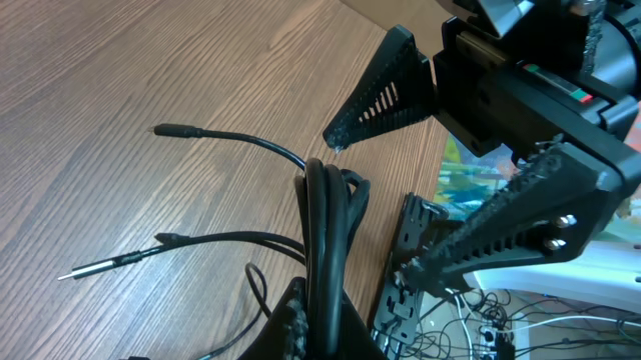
Taking the point at <137, 261> as the reference, the point at <296, 261> is farther away by 7.6cm.
Straight-line distance, the point at <498, 128> to the point at <42, 261>: 49.3cm.
Of the point at <124, 176> and the point at <42, 261>, the one with the larger depth is the point at <124, 176>.
When the point at <493, 317> and the point at <42, 168> are compared by camera distance, the farther is the point at <493, 317>.
